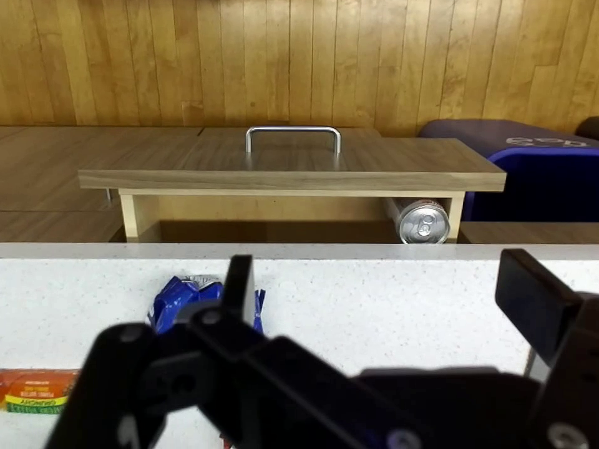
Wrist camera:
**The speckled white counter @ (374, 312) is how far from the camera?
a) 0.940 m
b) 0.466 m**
b

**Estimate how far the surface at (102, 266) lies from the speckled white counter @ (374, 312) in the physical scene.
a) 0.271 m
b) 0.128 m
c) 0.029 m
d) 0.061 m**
a

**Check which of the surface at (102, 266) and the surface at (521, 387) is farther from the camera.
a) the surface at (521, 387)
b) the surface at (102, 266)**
b

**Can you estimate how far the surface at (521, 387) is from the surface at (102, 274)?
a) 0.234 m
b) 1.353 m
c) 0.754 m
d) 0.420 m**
d

